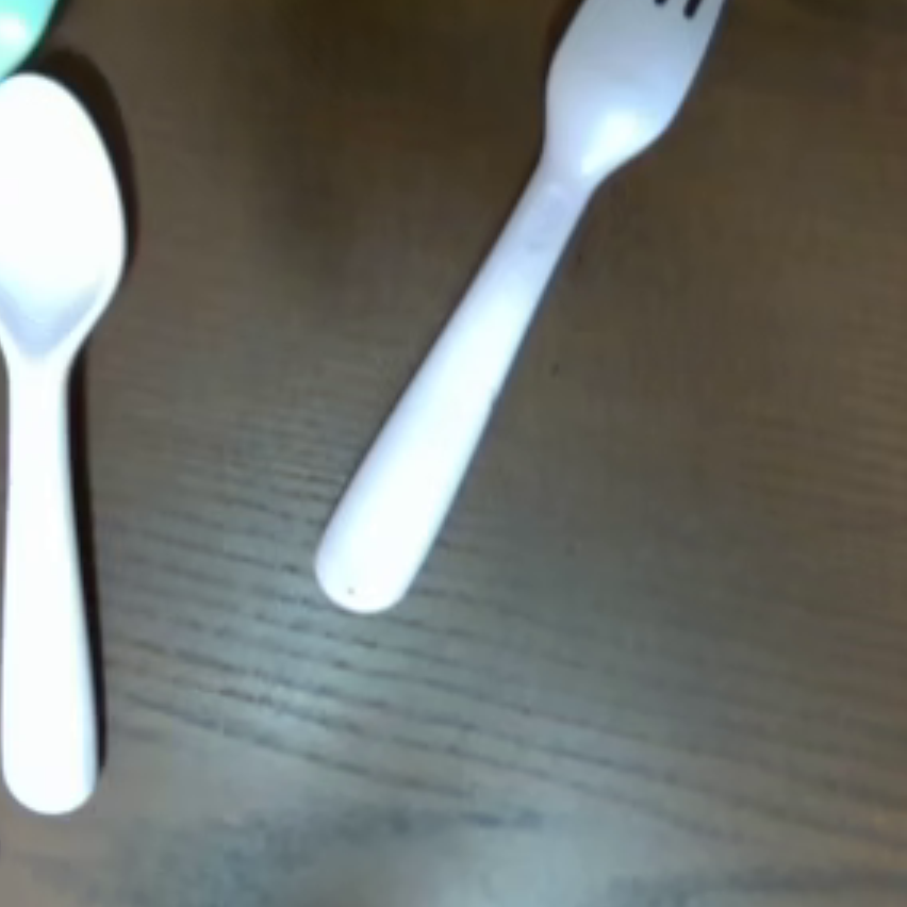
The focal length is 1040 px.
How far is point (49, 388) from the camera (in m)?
0.215
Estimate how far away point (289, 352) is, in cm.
22.0
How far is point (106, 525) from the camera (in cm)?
23.0
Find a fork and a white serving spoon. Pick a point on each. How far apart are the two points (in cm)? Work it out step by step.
Fork: at (630, 55), depth ≈ 19.5 cm
White serving spoon: at (49, 244), depth ≈ 20.7 cm
Difference across the image ≈ 11.9 cm
Depth difference = 20.7 − 19.5 = 1.2 cm
Total distance = √(difference across the image² + depth difference²) = √(11.9² + 1.2²) = 12.0 cm
